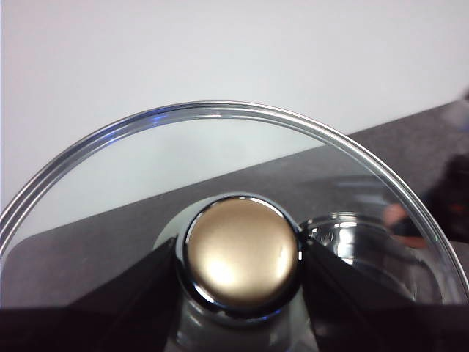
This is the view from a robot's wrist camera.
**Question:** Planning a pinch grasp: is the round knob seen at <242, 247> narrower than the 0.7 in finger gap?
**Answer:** no

